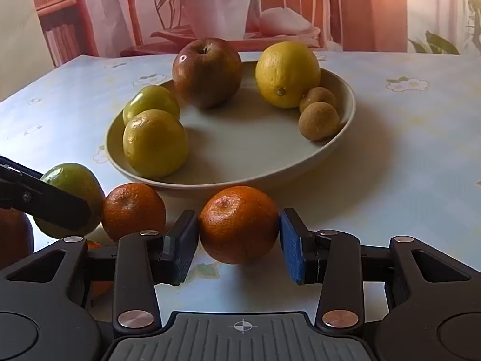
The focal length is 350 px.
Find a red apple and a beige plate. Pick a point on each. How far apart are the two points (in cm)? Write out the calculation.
Red apple: at (207, 69), depth ≈ 29.1 cm
Beige plate: at (245, 140), depth ≈ 26.4 cm
Offset in the image plane ≈ 6.8 cm
Depth offset = 29.1 − 26.4 = 2.7 cm
Straight-line distance = √(offset in the image plane² + depth offset²) = √(6.8² + 2.7²) = 7.3 cm
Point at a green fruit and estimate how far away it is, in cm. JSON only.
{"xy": [152, 97], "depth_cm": 26.7}
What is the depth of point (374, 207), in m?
0.187
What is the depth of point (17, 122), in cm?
40.1
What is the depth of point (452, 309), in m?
0.051
